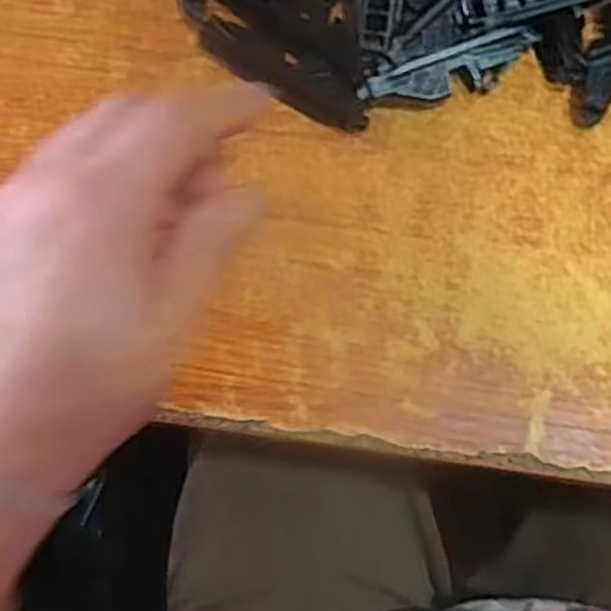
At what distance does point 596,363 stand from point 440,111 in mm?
127

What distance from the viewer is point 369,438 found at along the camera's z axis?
314mm

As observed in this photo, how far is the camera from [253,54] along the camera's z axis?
349 mm

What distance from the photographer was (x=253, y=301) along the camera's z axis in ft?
1.086

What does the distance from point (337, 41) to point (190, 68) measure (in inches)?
2.61

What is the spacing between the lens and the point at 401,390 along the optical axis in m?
0.317

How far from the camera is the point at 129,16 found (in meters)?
0.367

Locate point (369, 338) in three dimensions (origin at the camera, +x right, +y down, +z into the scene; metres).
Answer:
(0.027, 0.013, 0.325)

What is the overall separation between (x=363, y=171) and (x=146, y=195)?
0.124 metres

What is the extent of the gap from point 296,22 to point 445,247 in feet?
0.388

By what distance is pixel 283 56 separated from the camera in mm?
349

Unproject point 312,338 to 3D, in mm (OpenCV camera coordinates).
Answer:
(3, 13, 326)

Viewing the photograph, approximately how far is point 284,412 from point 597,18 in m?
0.223

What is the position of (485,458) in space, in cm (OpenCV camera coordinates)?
(7.1, 6.0, 31.1)

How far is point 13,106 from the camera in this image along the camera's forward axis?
356 millimetres

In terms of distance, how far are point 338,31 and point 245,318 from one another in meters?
0.131

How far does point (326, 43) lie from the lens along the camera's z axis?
0.349 metres

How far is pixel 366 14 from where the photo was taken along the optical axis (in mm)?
350
